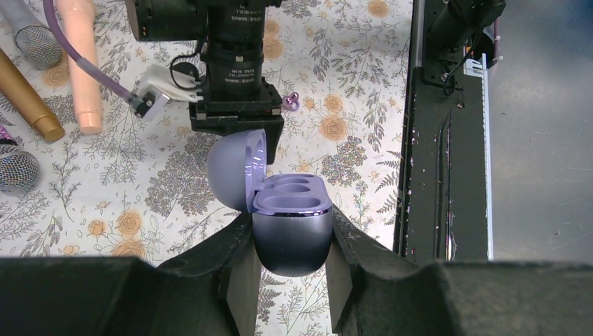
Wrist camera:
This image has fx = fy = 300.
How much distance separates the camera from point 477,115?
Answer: Roughly 0.491 meters.
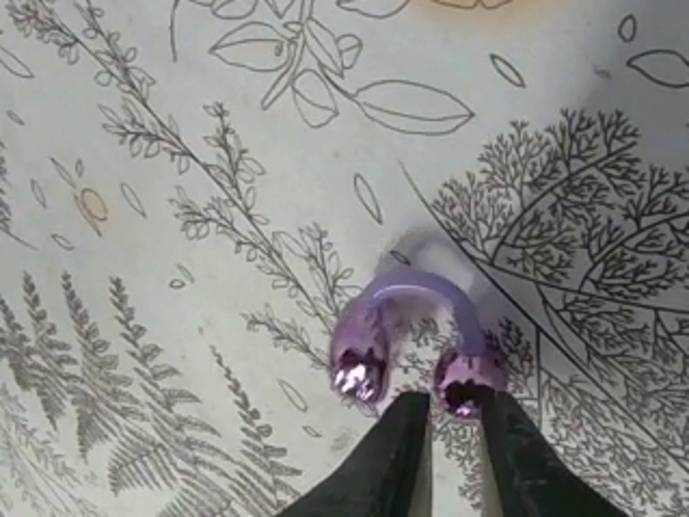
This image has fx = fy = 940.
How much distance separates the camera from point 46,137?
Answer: Roughly 0.205 meters.
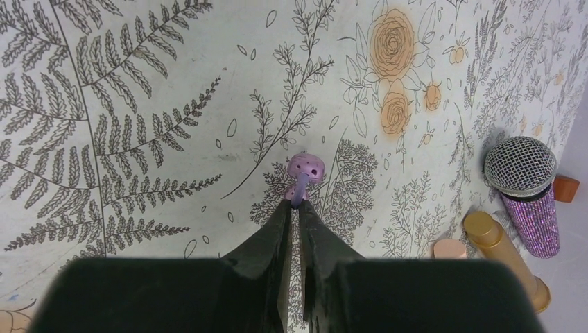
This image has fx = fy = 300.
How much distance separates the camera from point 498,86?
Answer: Roughly 0.257 meters.
